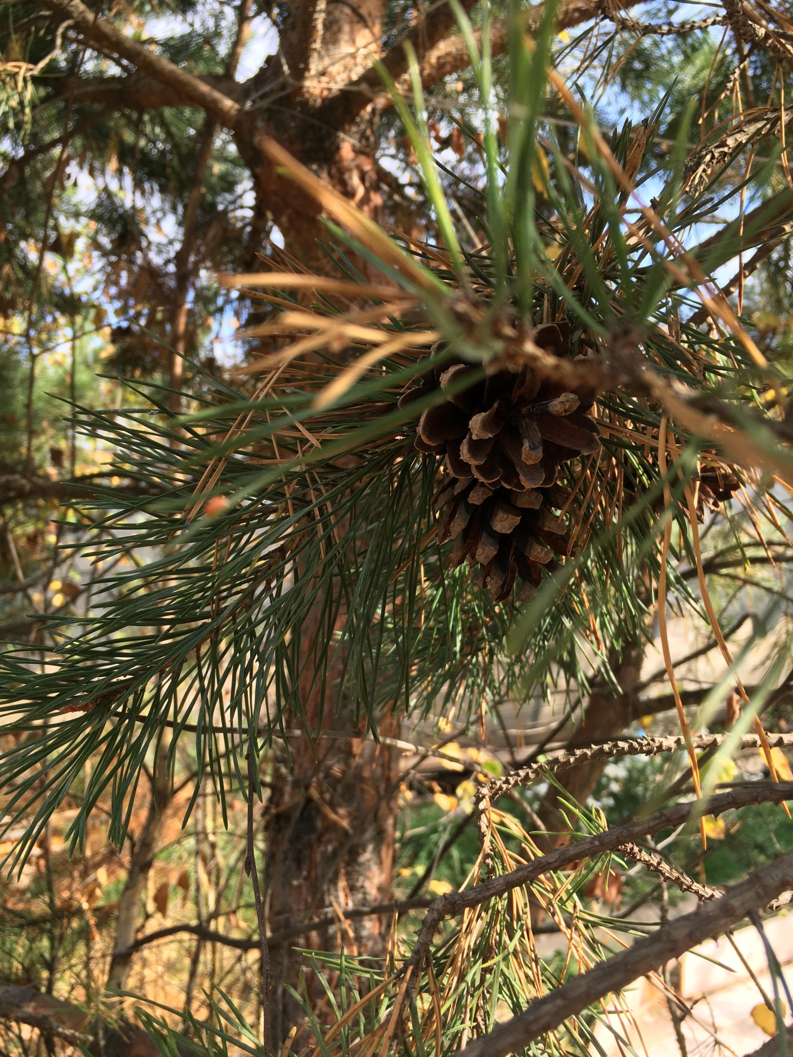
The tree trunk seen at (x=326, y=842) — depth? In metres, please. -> Roughly 1.022 metres.
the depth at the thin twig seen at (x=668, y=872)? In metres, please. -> Roughly 0.513 metres.
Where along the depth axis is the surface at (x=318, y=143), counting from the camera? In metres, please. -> Roughly 1.021 metres.
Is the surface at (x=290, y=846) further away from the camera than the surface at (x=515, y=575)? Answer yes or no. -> Yes.
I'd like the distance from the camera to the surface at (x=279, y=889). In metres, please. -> Roughly 1.023 metres.
